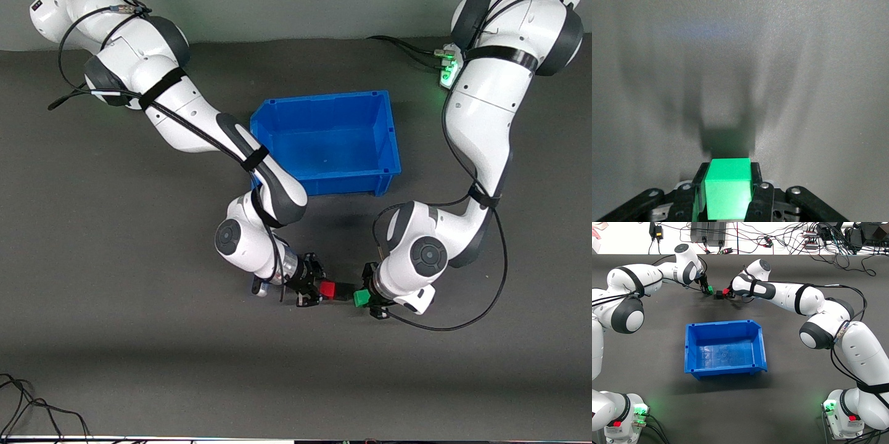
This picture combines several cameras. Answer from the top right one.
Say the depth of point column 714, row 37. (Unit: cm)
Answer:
13.7cm
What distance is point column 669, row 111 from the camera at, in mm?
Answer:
157mm
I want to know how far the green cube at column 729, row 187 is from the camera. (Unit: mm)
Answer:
129mm
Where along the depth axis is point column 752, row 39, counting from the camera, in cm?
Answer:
13.9cm
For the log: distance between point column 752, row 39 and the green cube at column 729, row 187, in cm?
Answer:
11.2cm
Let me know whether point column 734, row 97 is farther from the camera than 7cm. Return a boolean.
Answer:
True
